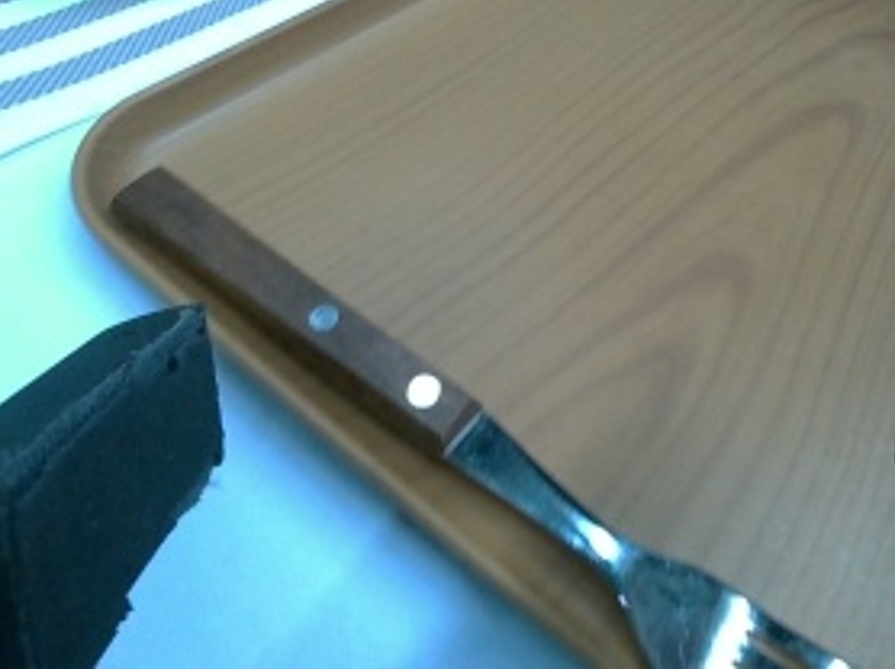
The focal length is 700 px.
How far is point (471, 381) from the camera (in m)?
0.157
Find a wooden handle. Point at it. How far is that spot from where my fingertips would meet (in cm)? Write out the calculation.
Where the fingertips would meet: at (555, 329), depth ≈ 11.4 cm
Wooden handle: at (342, 345), depth ≈ 14.7 cm
Forward = object depth - fingertip depth = 14.7 - 11.4 = 3.3 cm
Right of the fingertips ≈ -4.2 cm
Down from the fingertips ≈ 0.6 cm
Straight-line distance = √(forward² + right² + down²) = √(3.3² + (-4.2)² + 0.6²) = 5.4 cm
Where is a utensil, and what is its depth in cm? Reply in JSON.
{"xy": [703, 628], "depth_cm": 12.8}
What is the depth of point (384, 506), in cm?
13.9
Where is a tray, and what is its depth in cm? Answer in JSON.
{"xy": [693, 130], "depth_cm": 22.5}
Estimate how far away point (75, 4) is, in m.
0.216
